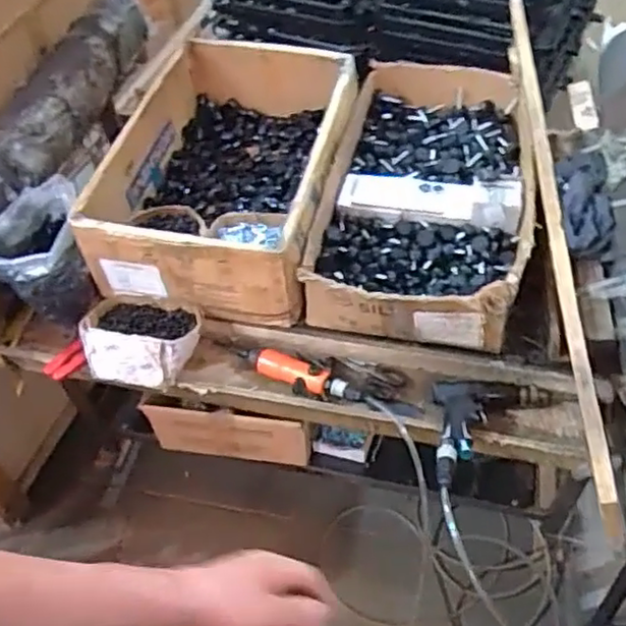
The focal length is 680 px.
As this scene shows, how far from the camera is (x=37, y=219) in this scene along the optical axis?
1.135m

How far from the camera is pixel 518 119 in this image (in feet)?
4.200

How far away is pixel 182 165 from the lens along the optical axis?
131.1cm

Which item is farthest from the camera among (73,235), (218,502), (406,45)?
(406,45)

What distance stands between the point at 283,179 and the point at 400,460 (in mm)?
656

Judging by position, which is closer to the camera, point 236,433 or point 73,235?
point 73,235

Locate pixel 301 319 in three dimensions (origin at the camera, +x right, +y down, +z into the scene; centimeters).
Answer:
(-1.8, 1.0, 110.1)

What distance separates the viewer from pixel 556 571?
1.448 meters

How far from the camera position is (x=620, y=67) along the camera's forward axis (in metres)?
1.200

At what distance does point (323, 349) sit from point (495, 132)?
0.545 meters

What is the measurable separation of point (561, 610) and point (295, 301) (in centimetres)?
90.3

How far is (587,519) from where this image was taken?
149.0cm

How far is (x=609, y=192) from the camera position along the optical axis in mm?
991

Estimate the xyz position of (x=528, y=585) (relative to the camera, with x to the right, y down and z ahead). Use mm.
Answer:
(459, 580, 1434)

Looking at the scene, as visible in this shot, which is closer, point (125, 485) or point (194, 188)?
point (194, 188)

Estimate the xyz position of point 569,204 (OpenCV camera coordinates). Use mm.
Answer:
(373, -158, 972)

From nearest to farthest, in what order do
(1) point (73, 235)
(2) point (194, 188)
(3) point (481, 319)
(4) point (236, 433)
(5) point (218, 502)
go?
(3) point (481, 319) < (1) point (73, 235) < (2) point (194, 188) < (4) point (236, 433) < (5) point (218, 502)

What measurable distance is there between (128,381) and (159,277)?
16.7 centimetres

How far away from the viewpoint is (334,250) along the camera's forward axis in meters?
1.127

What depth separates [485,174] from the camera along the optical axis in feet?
3.704

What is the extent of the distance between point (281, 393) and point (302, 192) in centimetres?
31.5

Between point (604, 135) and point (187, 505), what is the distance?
1229 millimetres

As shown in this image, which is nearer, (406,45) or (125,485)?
(125,485)
